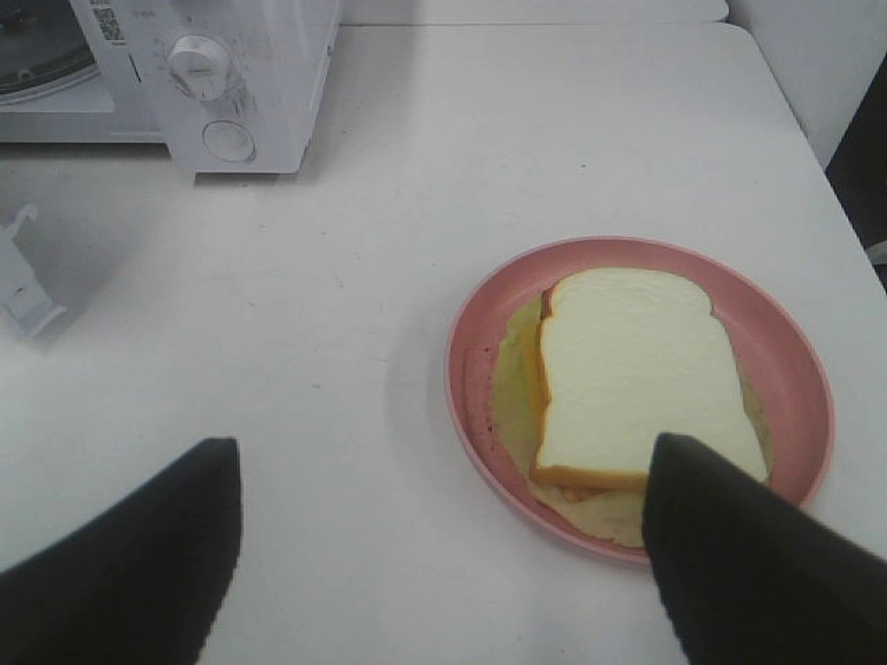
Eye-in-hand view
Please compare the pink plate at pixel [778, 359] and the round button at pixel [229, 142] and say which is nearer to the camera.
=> The pink plate.
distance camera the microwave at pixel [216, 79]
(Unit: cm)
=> 44.4 centimetres.
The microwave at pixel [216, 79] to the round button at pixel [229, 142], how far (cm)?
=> 6.2 centimetres.
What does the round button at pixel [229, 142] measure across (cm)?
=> 3.5 centimetres.
